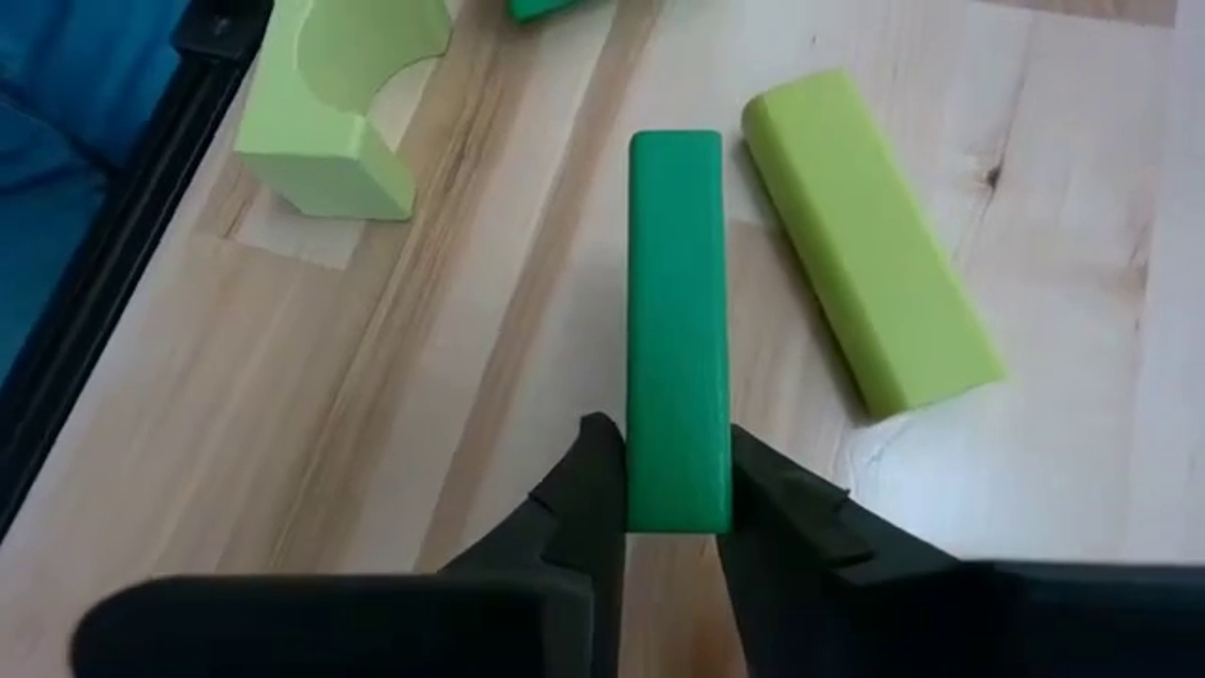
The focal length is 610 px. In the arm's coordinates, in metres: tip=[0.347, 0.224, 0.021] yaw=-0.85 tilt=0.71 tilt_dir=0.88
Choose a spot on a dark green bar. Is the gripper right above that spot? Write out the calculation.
Dark green bar: at (680, 313)
Going straight down, the gripper lands at: (671, 446)
Gap right in the picture ≈ 0.003 m
Gap up in the picture ≈ 0.014 m
Picture right, in the arm's axes = (cos(yaw), sin(yaw)) = (cos(-0.85), sin(-0.85)) = (0.660, -0.751)
Picture up, in the arm's axes = (-sin(yaw), cos(yaw)) = (0.751, 0.660)
Move = gap right × picture right + gap up × picture up = 0.003 × (0.660, -0.751) + 0.014 × (0.751, 0.660) = (0.012, 0.007) m
Target = tip + move = (0.347, 0.224) + (0.012, 0.007) = (0.359, 0.231) m
Length of the move = √(0.012² + 0.007²) = 0.014 m
Lined up (within 0.02 m)? 0.014 < 0.02, so yes
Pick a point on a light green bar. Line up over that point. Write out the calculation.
Light green bar: at (870, 236)
Going straight down, the gripper lands at: (671, 446)
Gap right in the picture ≈ 0.041 m
Gap up in the picture ≈ 0.044 m
Picture right, in the arm's axes = (cos(yaw), sin(yaw)) = (cos(-0.85), sin(-0.85)) = (0.660, -0.751)
Picture up, in the arm's axes = (-sin(yaw), cos(yaw)) = (0.751, 0.660)
Move = gap right × picture right + gap up × picture up = 0.041 × (0.660, -0.751) + 0.044 × (0.751, 0.660) = (0.060, -0.002) m
Target = tip + move = (0.347, 0.224) + (0.060, -0.002) = (0.407, 0.222) m
Length of the move = √(0.060² + (-0.002)²) = 0.060 m
Lined up already (within 0.02 m)? 0.060 ≥ 0.02, so no
